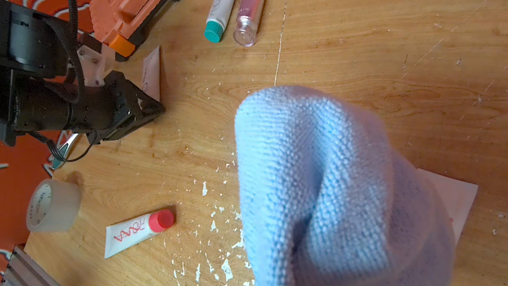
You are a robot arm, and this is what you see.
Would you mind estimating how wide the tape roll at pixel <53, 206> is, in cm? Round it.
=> I'd say 10 cm.
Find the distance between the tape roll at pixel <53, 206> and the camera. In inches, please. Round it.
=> Somewhere near 19 in.
